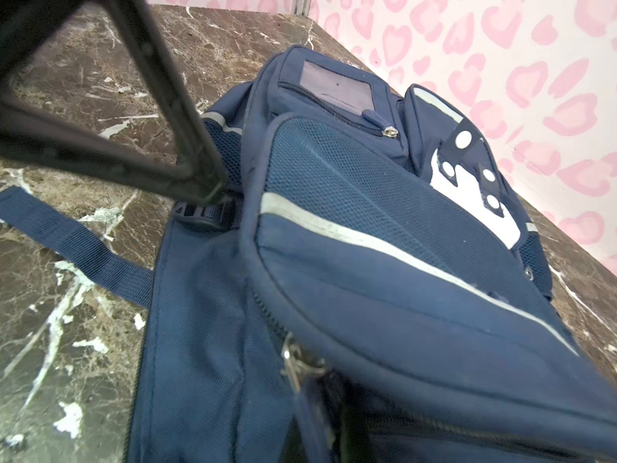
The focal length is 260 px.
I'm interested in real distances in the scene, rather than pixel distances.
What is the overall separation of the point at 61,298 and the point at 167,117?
18.1 centimetres

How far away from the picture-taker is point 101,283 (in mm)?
200

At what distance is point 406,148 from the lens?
0.809 ft

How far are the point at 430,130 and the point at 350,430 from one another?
0.279m

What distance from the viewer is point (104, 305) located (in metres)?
0.193

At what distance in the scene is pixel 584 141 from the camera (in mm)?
396

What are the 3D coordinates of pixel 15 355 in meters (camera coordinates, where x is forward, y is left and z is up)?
(0.167, 0.176, -0.070)

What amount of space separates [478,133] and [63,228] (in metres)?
0.391

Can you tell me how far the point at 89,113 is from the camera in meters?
0.288

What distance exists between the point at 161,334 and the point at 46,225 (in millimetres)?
136

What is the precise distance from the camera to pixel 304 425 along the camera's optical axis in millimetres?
71

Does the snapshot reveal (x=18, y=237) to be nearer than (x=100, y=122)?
Yes

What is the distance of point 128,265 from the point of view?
0.694 ft

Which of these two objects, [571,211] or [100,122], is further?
[571,211]

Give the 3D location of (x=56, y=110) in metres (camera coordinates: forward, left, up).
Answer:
(0.277, 0.253, 0.114)

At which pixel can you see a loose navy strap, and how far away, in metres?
[64,240], 0.210 metres

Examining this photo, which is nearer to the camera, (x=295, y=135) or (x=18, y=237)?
(x=295, y=135)

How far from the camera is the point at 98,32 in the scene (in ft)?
1.214

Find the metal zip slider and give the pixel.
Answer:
(292, 361)
